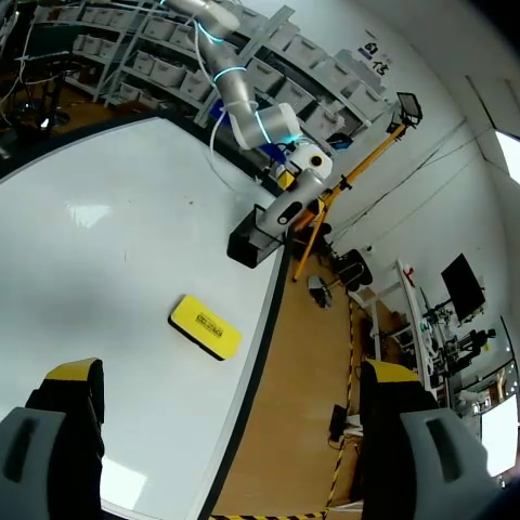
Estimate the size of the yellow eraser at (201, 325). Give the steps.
Physical span ~ 11.3 cm
Opposite edges: (177, 306), (235, 352)
Span in the image = sqrt((235 - 177)**2 + (352 - 306)**2) = 74 px
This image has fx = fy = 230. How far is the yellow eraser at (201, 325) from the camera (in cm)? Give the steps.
Distance = focal length * physical span / span in the image = 230 * 11.3 / 74 = 35.1 cm
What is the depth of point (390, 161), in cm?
186.1
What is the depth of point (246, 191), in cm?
67.2
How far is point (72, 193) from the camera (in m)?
0.329
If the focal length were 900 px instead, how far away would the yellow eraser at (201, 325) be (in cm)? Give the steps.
Distance = focal length * physical span / span in the image = 900 * 11.3 / 74 = 137.4 cm
